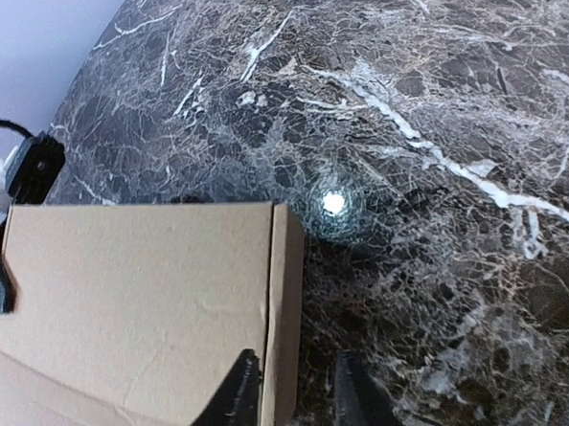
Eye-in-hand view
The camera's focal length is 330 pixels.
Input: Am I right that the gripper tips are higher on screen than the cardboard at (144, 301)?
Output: no
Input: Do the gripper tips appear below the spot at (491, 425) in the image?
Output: no
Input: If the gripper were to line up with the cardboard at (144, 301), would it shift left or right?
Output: left
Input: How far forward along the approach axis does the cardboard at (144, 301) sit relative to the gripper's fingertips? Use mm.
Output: 27
